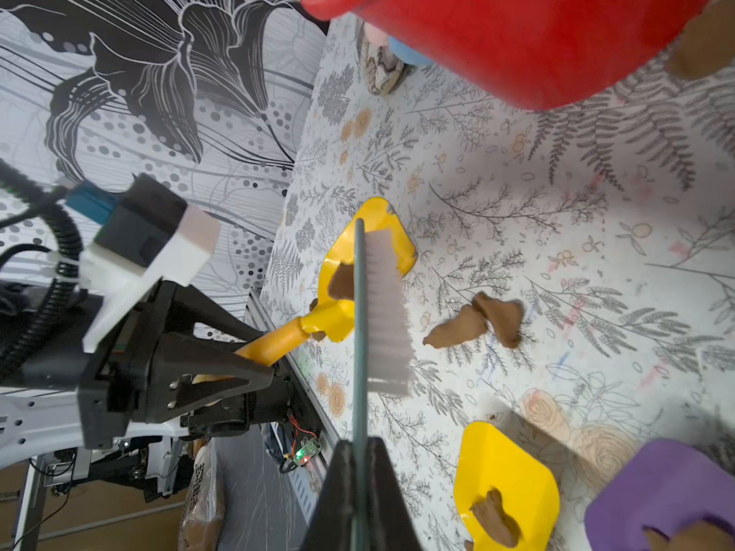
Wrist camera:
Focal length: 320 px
[INFO] straight-line distance the spot at pixel x=644, y=470 to the brush at x=384, y=309: 15.9 centimetres
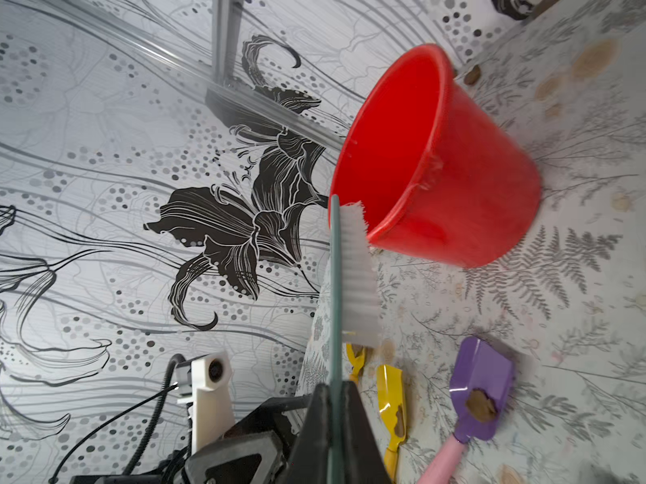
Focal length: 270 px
[INFO] straight-line distance the spot at pixel x=490, y=163 to the brush at x=354, y=268: 20.4 centimetres
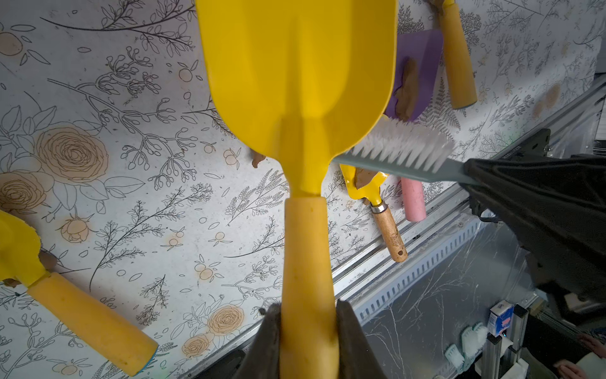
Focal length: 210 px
[INFO] straight-line distance the hand trowel at x=295, y=82 to the spot at pixel x=546, y=254: 16.2 centimetres
